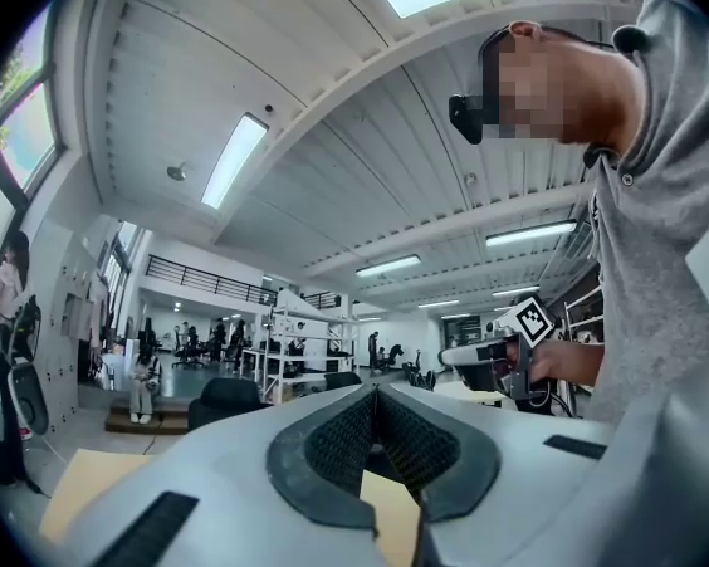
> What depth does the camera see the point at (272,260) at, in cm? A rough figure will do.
364
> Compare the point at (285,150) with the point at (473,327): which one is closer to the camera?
point at (285,150)
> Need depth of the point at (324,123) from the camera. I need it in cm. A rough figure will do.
131
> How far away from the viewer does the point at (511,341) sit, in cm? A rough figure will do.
22
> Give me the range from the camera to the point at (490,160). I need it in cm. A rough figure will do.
140
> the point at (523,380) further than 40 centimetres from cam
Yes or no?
no
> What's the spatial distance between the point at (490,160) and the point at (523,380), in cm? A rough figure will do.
209
